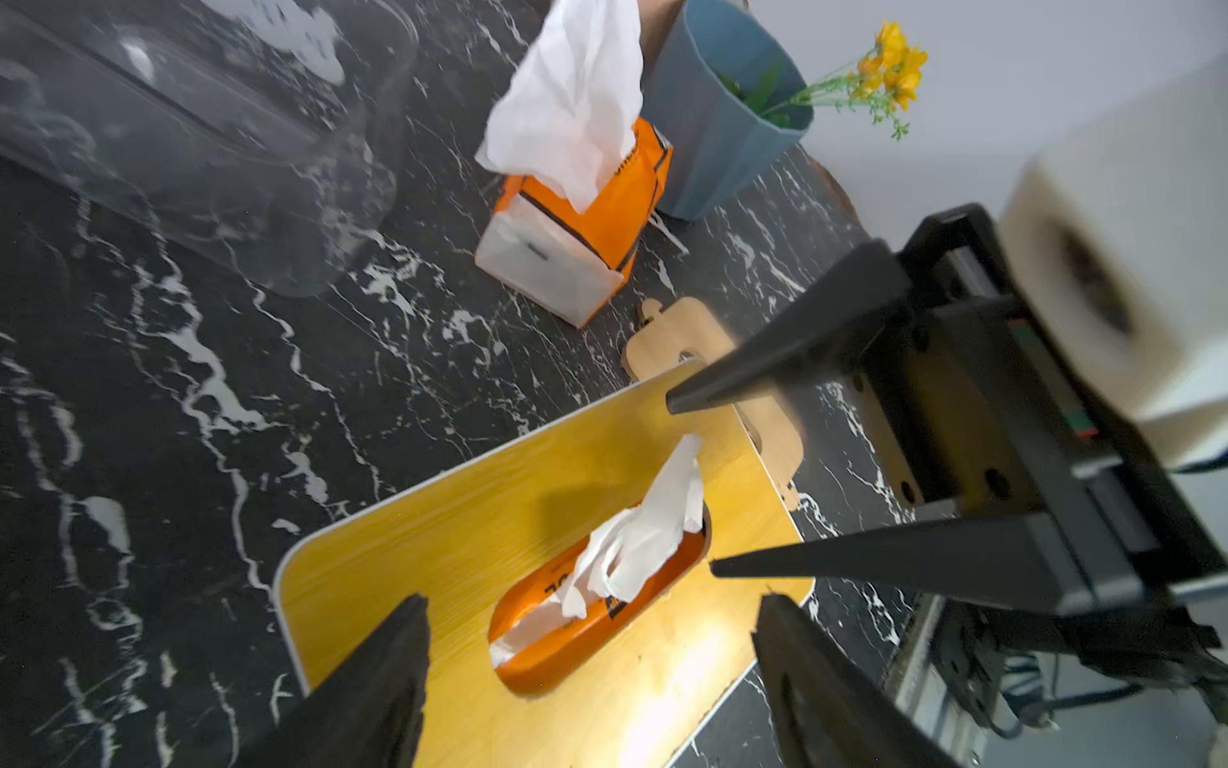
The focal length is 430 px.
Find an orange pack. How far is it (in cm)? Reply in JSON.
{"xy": [560, 254], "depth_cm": 27.3}
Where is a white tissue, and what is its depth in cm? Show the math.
Pixel: (560, 137)
Endpoints: (520, 64), (635, 119)
Apparent size = √((635 − 520)² + (119 − 64)²) = 127 px
Real size ≈ 7.6 cm
Depth = focal length × real size / apparent size = 430 × 7.6 / 127 = 25.7 cm
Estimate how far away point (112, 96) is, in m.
0.165
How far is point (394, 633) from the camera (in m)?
0.079
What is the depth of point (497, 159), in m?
0.251
